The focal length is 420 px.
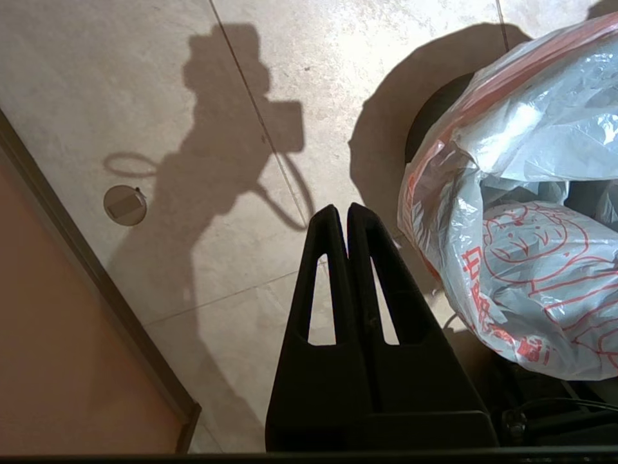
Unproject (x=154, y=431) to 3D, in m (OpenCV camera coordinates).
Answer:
(-0.228, 0.293, 0.608)

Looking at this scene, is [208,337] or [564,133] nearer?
[564,133]

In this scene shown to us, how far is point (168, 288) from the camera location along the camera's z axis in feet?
2.077

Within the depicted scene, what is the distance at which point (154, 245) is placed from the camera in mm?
608

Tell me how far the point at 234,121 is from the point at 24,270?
12.19 inches

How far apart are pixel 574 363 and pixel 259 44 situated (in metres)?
0.462

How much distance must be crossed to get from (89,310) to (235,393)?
0.278 meters

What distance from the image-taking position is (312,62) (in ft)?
1.690

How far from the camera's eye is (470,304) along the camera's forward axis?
11.59 inches

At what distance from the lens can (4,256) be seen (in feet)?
1.547

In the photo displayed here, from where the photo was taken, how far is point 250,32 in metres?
0.503

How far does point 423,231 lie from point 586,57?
144 mm

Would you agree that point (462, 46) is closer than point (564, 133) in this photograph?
No

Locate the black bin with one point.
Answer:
[427, 122]

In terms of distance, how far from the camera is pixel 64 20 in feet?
1.643

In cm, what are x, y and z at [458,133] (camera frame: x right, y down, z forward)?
(9.8, -6.5, 27.8)

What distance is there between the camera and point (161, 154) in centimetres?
55.8
